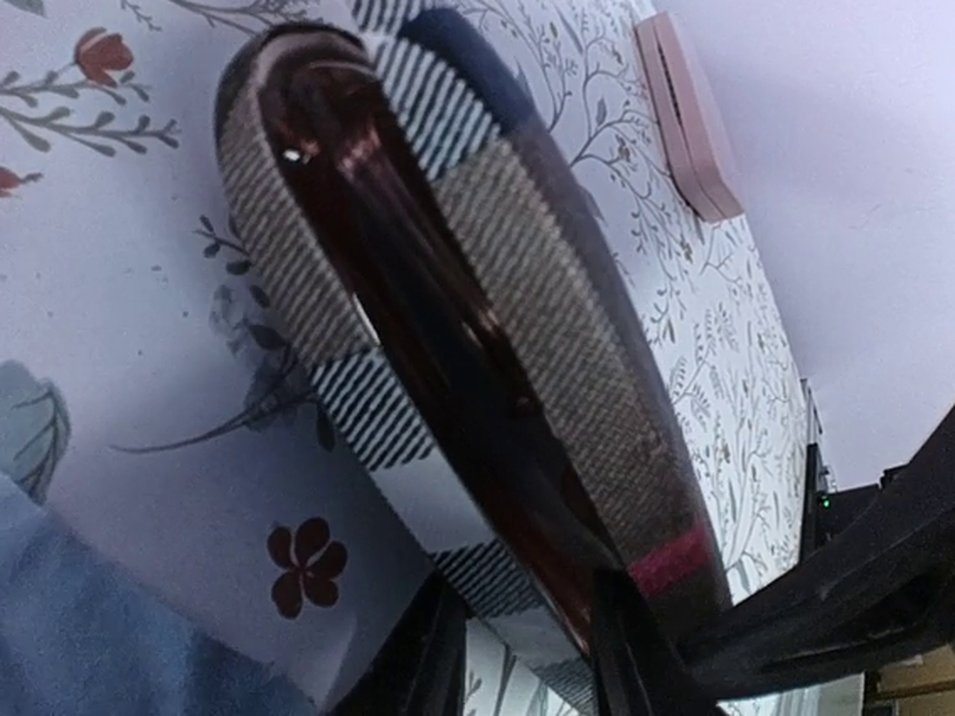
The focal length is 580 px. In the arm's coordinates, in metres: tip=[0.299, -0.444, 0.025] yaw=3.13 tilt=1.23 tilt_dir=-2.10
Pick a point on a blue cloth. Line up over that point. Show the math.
Blue cloth: pixel (85, 644)
Going straight down, the gripper lands at: (528, 594)
Offset right in the picture ≈ -0.068 m
Offset up in the picture ≈ -0.016 m
Picture right, in the arm's axes = (cos(yaw), sin(yaw)) = (cos(3.13), sin(3.13)) = (-1.000, 0.012)
Picture up, in the arm's axes = (-sin(yaw), cos(yaw)) = (-0.012, -1.000)
Move = offset right × picture right + offset up × picture up = -0.068 × (-1.000, 0.012) + (-0.016) × (-0.012, -1.000) = (0.068, 0.015) m
Goal = tip + move = (0.299, -0.444) + (0.068, 0.015) = (0.367, -0.429) m
Distance to move = √(0.068² + 0.015²) = 0.070 m
Lined up before the move (within 0.02 m)? 0.070 ≥ 0.02, so no
